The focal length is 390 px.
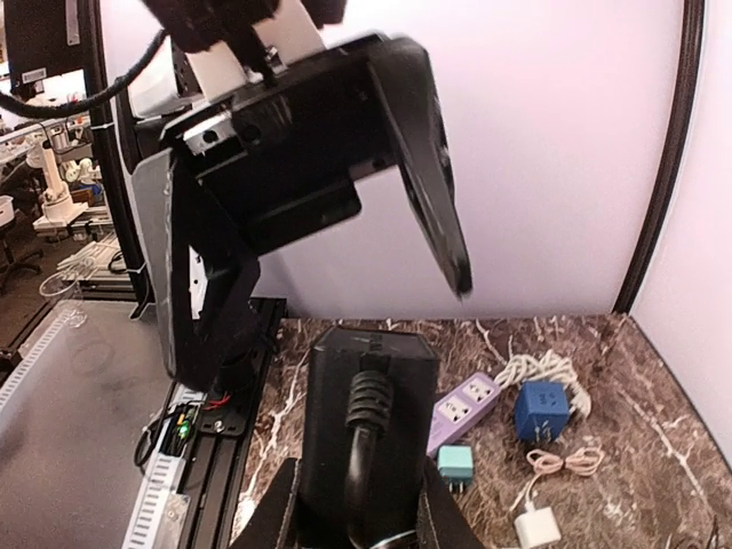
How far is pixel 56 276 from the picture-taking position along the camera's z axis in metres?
0.63

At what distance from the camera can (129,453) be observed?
1.412ft

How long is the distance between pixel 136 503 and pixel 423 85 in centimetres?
51.4

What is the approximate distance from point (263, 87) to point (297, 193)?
0.154 feet

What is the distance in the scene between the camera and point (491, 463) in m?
0.44

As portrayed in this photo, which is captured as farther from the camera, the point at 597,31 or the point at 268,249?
the point at 597,31

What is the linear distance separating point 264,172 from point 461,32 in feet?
1.64

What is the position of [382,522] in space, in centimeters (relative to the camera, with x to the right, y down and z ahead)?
(0.6, 5.1, 7.1)

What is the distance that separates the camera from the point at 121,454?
0.43 m

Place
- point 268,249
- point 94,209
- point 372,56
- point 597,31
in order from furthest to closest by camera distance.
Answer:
point 94,209 → point 597,31 → point 268,249 → point 372,56

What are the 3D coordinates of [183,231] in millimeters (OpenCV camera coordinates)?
(-53, -14, 113)

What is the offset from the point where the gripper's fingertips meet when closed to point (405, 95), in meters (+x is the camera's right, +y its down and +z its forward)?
(0.014, -0.104, 0.010)

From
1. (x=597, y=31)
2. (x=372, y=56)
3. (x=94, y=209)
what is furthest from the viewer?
(x=94, y=209)

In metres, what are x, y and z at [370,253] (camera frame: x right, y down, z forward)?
(0.025, -0.039, 0.679)

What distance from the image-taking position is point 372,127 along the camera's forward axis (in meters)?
0.14

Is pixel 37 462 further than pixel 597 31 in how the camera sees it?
No

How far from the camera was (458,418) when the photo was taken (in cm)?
47.0

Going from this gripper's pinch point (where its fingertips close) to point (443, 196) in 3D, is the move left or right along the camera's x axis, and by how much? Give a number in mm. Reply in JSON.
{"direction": "right", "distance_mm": 22}

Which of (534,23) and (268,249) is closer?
(268,249)

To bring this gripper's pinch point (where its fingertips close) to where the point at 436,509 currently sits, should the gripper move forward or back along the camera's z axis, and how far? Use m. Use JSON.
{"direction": "back", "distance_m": 0.024}

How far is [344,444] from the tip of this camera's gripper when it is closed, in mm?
29

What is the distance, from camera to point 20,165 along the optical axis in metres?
2.32

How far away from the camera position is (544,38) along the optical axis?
0.48m

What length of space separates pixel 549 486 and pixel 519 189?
463 mm

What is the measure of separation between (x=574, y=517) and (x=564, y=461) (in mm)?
84

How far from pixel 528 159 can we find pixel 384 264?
309 millimetres

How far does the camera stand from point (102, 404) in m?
0.50
